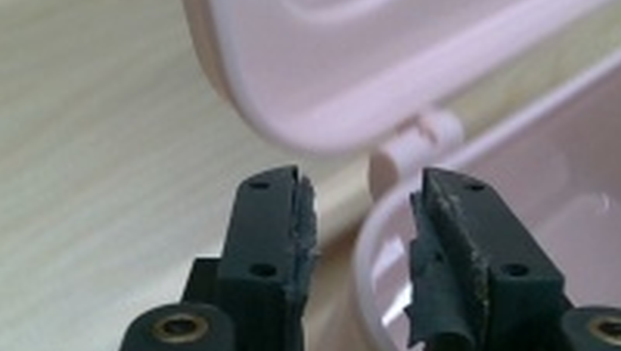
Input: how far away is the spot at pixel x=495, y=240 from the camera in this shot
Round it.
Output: Around 9 cm
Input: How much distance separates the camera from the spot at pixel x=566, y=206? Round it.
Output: Around 30 cm
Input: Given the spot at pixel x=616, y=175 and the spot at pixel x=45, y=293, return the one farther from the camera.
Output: The spot at pixel x=616, y=175
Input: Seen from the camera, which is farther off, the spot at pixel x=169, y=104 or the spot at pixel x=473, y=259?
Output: The spot at pixel x=169, y=104
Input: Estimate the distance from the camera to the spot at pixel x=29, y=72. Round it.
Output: Around 29 cm
